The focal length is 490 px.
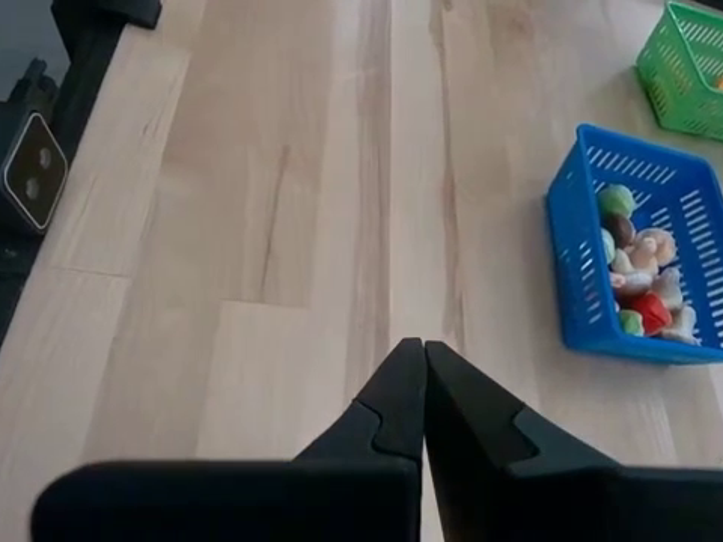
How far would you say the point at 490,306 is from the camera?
30.5 centimetres

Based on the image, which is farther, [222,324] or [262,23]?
[262,23]

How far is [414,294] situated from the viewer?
295 millimetres

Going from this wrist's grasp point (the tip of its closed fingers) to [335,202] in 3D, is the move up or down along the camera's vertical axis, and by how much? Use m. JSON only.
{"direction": "up", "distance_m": 0.062}

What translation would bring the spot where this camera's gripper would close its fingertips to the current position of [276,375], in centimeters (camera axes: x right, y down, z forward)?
(-5.8, 3.4, 14.4)

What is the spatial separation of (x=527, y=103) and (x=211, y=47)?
0.250 metres

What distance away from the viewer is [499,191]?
0.350 metres

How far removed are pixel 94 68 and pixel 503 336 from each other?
30.0cm

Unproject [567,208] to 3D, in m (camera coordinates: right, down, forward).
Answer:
(0.138, -0.042, 0.322)

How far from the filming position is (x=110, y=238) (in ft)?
0.857

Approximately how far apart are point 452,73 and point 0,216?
320 mm

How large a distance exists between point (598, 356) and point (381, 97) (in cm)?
23.5

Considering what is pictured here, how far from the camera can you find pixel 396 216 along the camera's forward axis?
316 millimetres

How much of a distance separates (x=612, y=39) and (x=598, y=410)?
38.9 cm

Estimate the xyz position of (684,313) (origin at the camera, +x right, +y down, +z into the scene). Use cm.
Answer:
(21.4, 2.8, 31.4)

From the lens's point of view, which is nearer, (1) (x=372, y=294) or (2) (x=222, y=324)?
(2) (x=222, y=324)

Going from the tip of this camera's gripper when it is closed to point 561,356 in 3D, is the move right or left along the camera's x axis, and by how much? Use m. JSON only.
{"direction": "right", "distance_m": 0.111}

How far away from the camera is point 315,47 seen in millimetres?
364

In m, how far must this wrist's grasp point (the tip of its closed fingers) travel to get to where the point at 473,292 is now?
0.205

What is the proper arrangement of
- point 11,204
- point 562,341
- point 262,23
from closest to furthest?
point 11,204
point 562,341
point 262,23

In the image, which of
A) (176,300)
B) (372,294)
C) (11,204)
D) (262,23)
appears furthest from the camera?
(262,23)

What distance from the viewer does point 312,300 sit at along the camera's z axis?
0.904 ft

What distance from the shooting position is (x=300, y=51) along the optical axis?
35.7cm

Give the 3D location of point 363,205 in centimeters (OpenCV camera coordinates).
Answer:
(0.2, -4.2, 31.3)

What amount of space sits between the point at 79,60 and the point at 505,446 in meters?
0.344

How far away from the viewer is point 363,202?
31.4cm

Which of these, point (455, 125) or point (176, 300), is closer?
point (176, 300)
